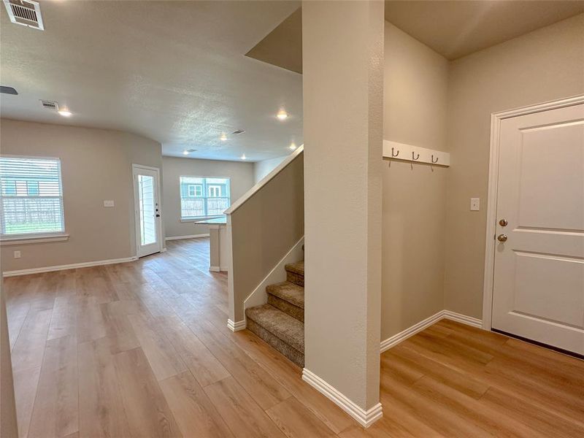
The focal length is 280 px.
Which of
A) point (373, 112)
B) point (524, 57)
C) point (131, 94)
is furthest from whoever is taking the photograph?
point (131, 94)

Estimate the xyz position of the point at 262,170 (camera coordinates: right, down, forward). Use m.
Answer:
(-1.02, -1.68, 9.71)

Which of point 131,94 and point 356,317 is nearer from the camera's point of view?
point 356,317

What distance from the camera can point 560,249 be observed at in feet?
6.98

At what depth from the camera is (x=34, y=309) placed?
3.17 meters

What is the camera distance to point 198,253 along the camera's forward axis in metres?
6.32

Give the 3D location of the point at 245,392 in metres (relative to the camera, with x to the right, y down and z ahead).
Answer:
(-0.29, 1.09, 1.77)

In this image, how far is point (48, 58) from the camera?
252 centimetres

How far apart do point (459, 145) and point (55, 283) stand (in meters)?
5.53

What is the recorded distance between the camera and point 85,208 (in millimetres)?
5098

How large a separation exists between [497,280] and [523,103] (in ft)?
4.84

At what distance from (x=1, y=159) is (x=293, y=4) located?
5.25 meters

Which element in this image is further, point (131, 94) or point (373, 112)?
point (131, 94)

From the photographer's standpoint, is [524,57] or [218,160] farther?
[218,160]

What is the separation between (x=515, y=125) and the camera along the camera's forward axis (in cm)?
229

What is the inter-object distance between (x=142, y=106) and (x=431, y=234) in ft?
13.0

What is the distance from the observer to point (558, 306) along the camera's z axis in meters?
2.16

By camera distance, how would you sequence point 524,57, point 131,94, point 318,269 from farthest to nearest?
1. point 131,94
2. point 524,57
3. point 318,269

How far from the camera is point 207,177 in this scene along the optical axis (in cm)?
922

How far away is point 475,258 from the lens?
2572 mm

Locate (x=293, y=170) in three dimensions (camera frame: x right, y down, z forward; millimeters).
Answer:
(11, -489, 2830)

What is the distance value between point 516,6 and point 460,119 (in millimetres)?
880

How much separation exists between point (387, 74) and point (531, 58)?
3.86ft
